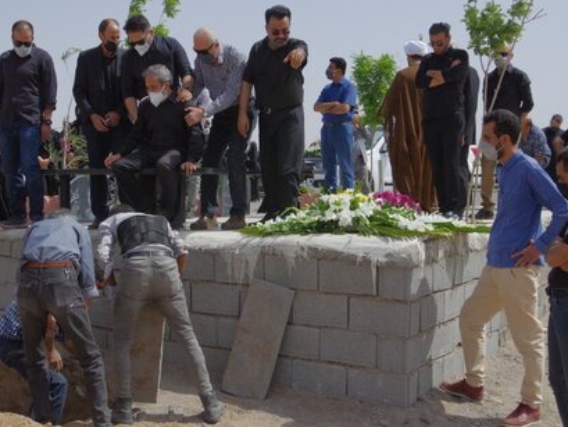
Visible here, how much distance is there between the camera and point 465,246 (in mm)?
6702

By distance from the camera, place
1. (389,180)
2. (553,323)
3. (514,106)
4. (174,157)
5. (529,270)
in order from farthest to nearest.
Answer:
(389,180) → (514,106) → (174,157) → (529,270) → (553,323)

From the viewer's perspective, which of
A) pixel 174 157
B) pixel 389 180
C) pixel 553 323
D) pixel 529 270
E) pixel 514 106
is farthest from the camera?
pixel 389 180

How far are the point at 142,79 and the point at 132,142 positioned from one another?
63 cm

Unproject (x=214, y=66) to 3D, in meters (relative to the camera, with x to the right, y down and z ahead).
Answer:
(-0.62, -1.31, 7.47)

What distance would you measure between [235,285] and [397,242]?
127 centimetres

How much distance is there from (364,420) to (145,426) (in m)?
1.45

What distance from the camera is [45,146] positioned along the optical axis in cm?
1062

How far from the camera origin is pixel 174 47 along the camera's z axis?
7493mm

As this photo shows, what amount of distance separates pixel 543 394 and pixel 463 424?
102 cm

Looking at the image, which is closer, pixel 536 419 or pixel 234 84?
pixel 536 419

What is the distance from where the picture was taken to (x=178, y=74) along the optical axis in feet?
24.8

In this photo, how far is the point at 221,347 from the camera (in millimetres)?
6390

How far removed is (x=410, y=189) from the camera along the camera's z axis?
9026 millimetres

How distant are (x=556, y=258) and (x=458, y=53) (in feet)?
11.0

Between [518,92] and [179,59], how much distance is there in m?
3.64

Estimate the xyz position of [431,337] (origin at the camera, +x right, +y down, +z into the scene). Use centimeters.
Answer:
(105, 88, 614)

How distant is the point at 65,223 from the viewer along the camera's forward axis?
568 cm

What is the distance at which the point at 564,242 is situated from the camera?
459cm

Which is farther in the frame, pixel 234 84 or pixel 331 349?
pixel 234 84

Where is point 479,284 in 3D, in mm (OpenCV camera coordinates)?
(1346, 486, 5916)

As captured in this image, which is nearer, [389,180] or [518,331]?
[518,331]

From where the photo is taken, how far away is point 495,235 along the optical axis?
18.9 feet
